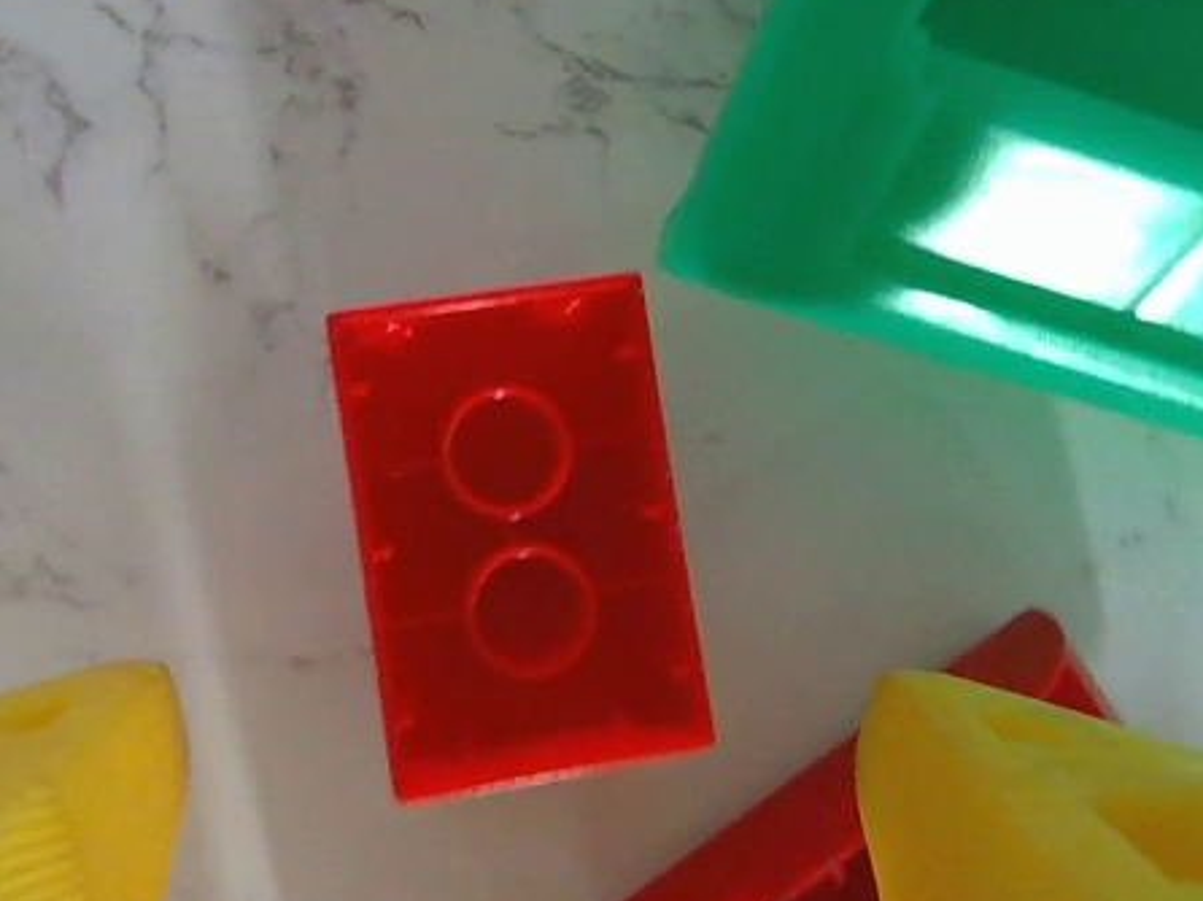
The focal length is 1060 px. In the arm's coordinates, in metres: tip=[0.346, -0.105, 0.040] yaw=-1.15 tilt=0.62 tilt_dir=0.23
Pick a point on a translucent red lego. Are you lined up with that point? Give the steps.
Translucent red lego: at (535, 640)
Where the gripper would land if lowered vertically: (513, 705)
Offset right in the picture ~ 0.002 m
Offset up in the picture ~ 0.007 m
Picture right, in the arm's axes = (cos(yaw), sin(yaw)) = (cos(-1.15), sin(-1.15)) = (0.408, -0.913)
Picture up, in the arm's axes = (-sin(yaw), cos(yaw)) = (0.913, 0.408)
Move = offset right * picture right + offset up * picture up = 0.002 * (0.408, -0.913) + 0.007 * (0.913, 0.408) = (0.007, 0.001) m
New position = tip + move = (0.346, -0.105) + (0.007, 0.001) = (0.353, -0.104) m
Length of the move = sqrt(0.007**2 + 0.001**2) = 0.007 m
Lined up (within 0.02 m)? 0.007 < 0.02, so yes
